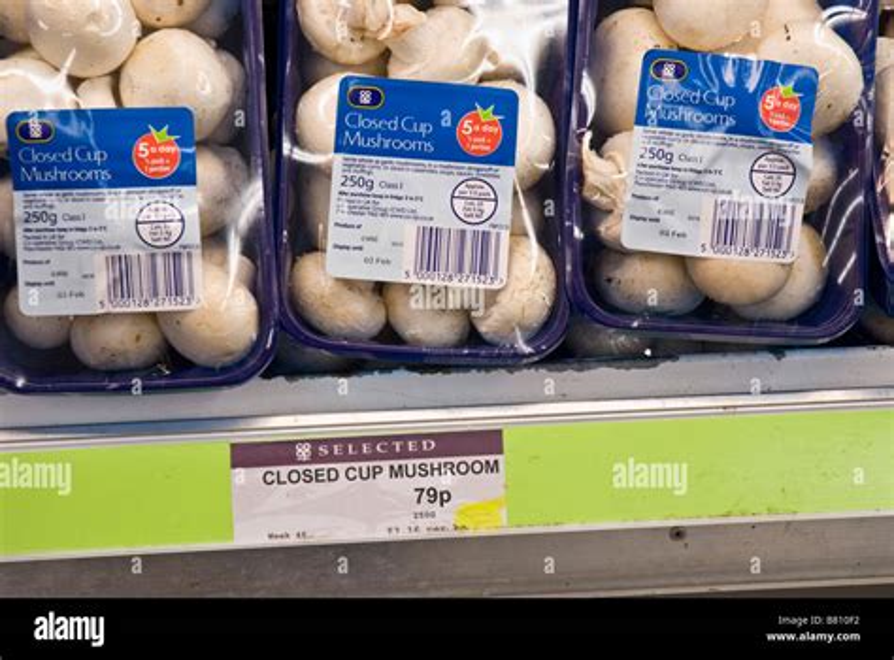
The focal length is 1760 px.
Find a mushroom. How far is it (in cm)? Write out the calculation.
Pixel: (623, 65)
Endpoints: (606, 132), (636, 10)
Apparent size = √((636 − 606)² + (132 − 10)²) = 126 px
Physical size ≈ 4.3 cm
Distance from the camera = focal length × physical size / apparent size = 1760 × 4.3 / 126 = 60.1 cm
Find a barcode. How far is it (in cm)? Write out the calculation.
Pixel: (149, 281)
Endpoints: (106, 281), (195, 280)
Apparent size = √((195 − 106)² + (281 − 280)²) = 89 px
Physical size ≈ 2.9 cm
Distance from the camera = focal length × physical size / apparent size = 1760 × 2.9 / 89 = 57.3 cm
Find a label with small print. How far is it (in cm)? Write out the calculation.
Pixel: (368, 487)
Endpoints: (232, 495), (504, 479)
Apparent size = √((504 − 232)² + (495 − 479)²) = 272 px
Physical size ≈ 9.1 cm
Distance from the camera = focal length × physical size / apparent size = 1760 × 9.1 / 272 = 58.9 cm
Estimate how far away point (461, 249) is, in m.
0.58
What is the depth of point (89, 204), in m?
0.57
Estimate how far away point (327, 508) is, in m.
0.59
